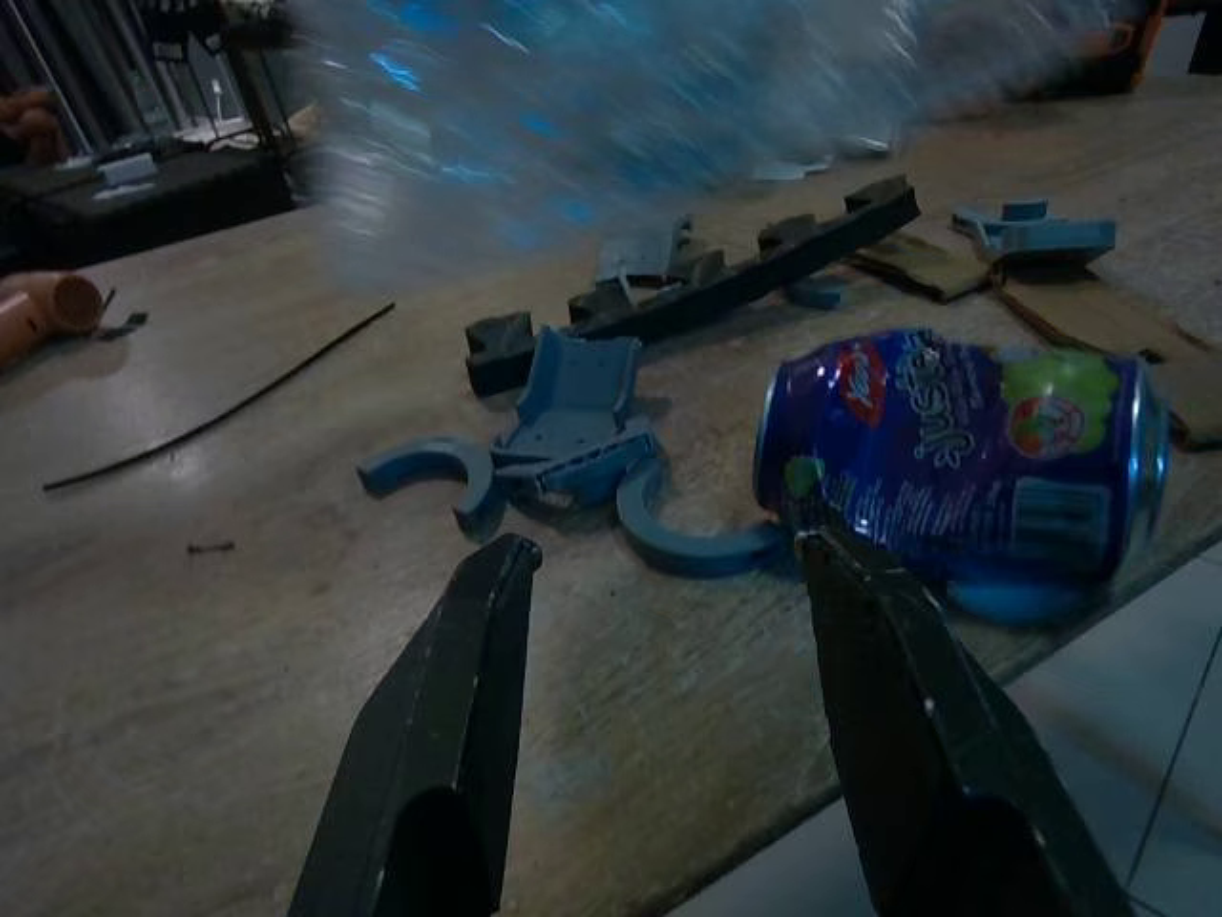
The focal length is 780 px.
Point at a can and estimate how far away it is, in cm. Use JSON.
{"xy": [999, 467], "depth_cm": 20.5}
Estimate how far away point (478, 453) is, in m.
0.319
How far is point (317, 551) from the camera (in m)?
0.294
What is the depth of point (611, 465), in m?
0.294
